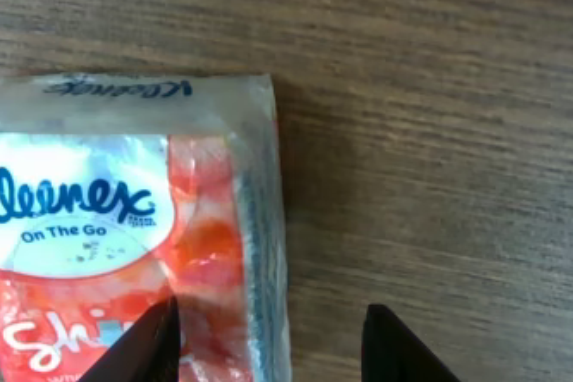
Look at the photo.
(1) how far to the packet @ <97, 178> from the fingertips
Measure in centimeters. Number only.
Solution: 3.9
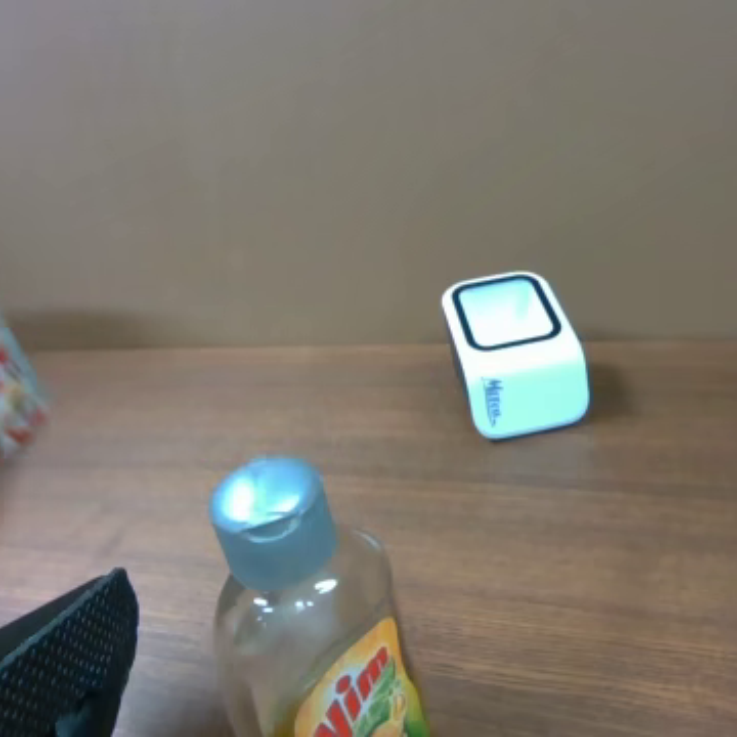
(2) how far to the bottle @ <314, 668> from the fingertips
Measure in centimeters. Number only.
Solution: 11.1
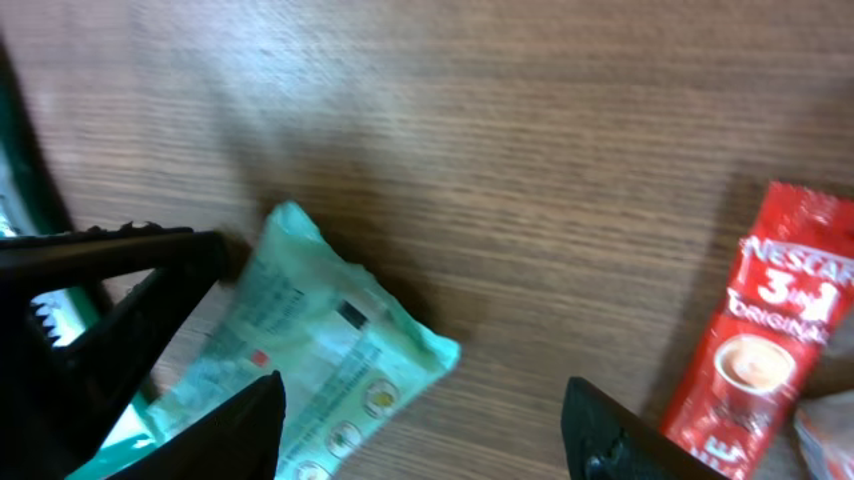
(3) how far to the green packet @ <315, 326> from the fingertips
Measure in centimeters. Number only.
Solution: 6.2
